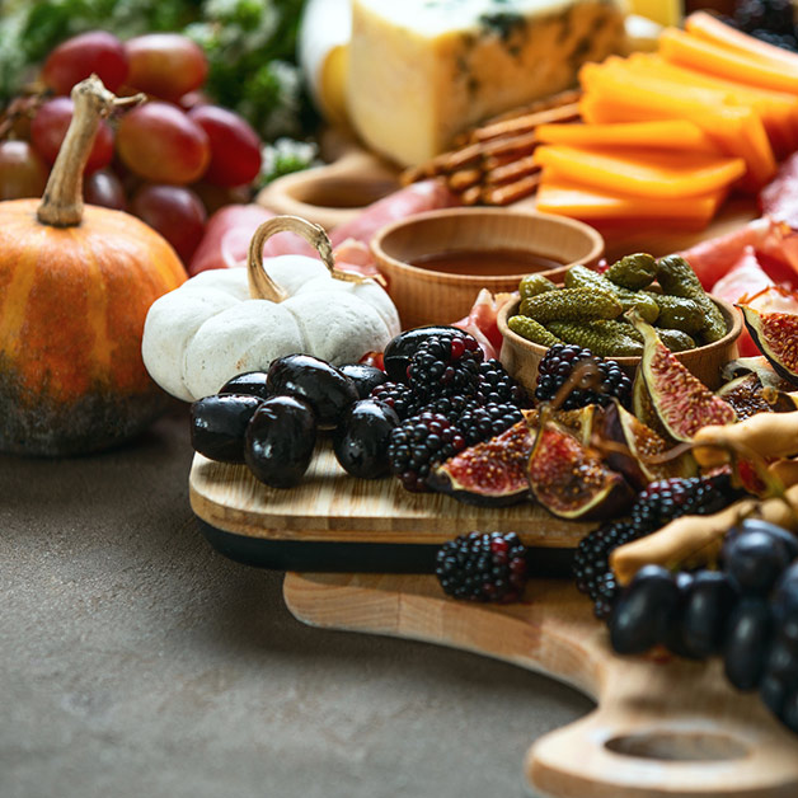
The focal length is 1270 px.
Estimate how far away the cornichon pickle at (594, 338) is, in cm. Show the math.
Edge pixels: (554, 334), (637, 334)
Physical span ≈ 14.3 cm
Span in the image = 637 - 554 = 83 px
Depth = focal length · physical span / span in the image = 1270 · 14.3 / 83 = 218.8 cm
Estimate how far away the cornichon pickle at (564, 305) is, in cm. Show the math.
Edge pixels: (518, 310), (620, 302)
Physical span ≈ 17.8 cm
Span in the image = √((620 - 518)² + (310 - 302)²) = 102 px
Depth = focal length · physical span / span in the image = 1270 · 17.8 / 102 = 221.6 cm
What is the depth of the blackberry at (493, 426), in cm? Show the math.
Edge pixels: (461, 435), (516, 406)
Physical span ≈ 9.8 cm
Span in the image = √((516 - 461)² + (435 - 406)²) = 62 px
Depth = focal length · physical span / span in the image = 1270 · 9.8 / 62 = 200.7 cm
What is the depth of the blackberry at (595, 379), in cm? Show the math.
Edge pixels: (536, 380), (632, 380)
Physical span ≈ 15.5 cm
Span in the image = 632 - 536 = 96 px
Depth = focal length · physical span / span in the image = 1270 · 15.5 / 96 = 205.1 cm
